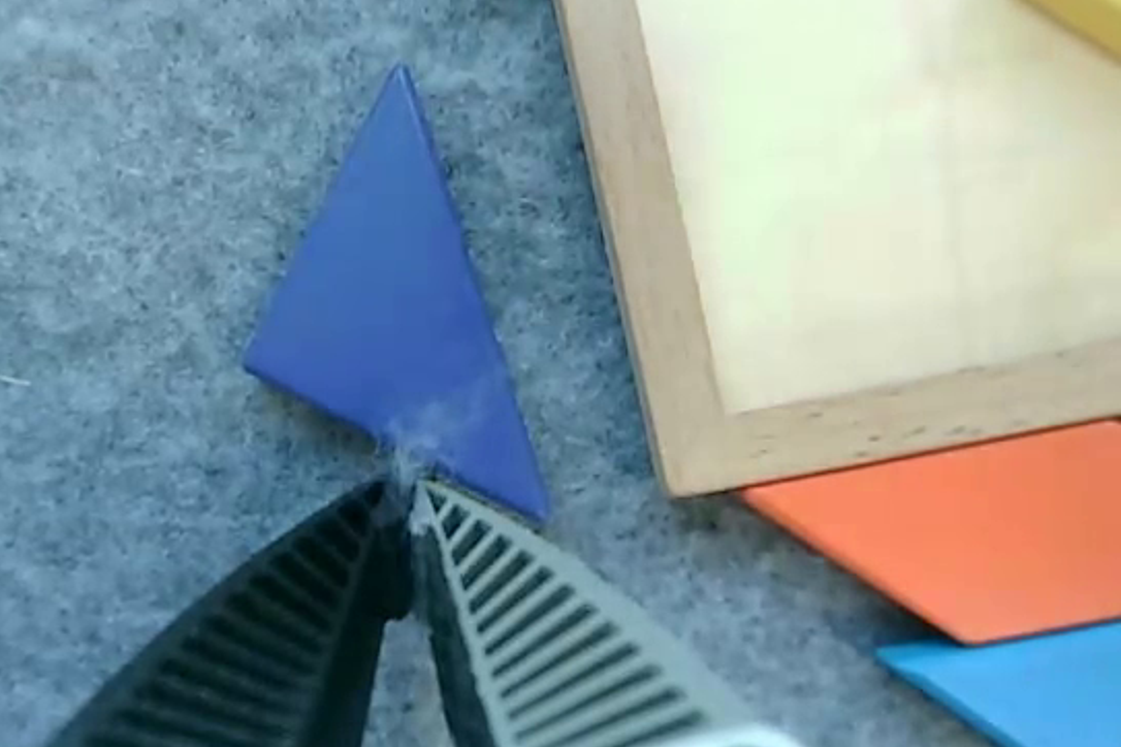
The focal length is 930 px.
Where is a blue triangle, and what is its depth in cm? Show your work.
Position in the image: (374, 329)
Endpoints: (247, 365), (478, 290)
Size in pixels = sqrt((478 - 247)^2 + (365 - 290)^2) = 243 px
Physical size: about 3.2 cm
Distance = focal length * physical size / size in pixels = 930 * 3.2 / 243 = 12.2 cm
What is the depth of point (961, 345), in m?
0.119
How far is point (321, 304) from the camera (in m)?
0.122
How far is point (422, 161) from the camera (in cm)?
12.3
